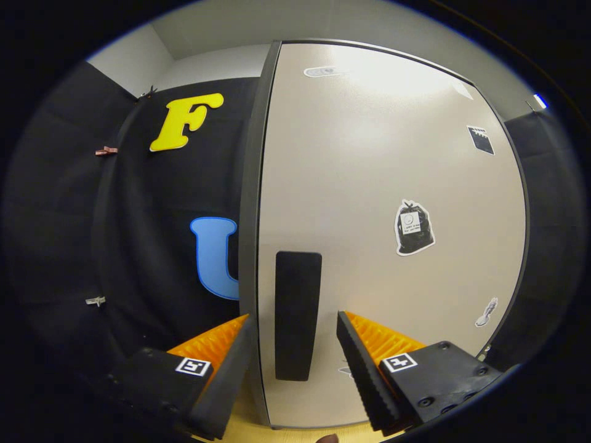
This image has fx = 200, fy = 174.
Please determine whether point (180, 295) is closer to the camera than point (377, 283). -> No.
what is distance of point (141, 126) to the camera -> 0.598 m.
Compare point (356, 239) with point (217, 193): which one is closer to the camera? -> Point (356, 239).
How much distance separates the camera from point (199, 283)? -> 0.571 m.
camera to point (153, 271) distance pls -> 0.548 m.
